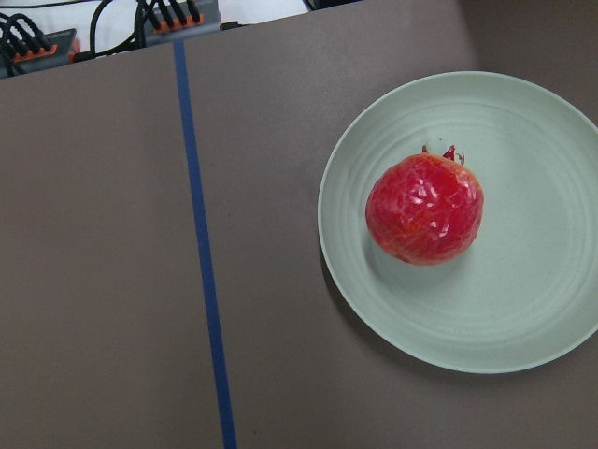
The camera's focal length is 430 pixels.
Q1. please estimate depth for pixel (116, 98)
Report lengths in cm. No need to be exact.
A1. 39 centimeters.

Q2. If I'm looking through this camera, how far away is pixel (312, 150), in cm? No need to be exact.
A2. 37 centimeters.

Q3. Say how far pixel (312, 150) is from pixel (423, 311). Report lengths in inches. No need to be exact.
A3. 6 inches.

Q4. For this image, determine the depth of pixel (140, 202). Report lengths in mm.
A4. 372 millimeters.

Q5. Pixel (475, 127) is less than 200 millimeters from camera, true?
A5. Nope.

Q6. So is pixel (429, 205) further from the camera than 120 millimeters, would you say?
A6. Yep.

